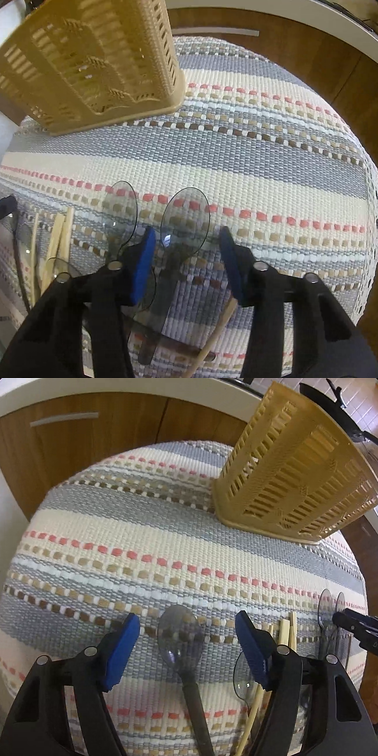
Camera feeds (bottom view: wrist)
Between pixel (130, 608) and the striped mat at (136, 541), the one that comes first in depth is pixel (130, 608).
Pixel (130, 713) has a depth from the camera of 9.4 cm.
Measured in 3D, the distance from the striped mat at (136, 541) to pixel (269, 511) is 12.6 cm.
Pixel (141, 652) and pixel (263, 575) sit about 13.4 cm from each other.
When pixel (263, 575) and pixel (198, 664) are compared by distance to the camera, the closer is pixel (198, 664).
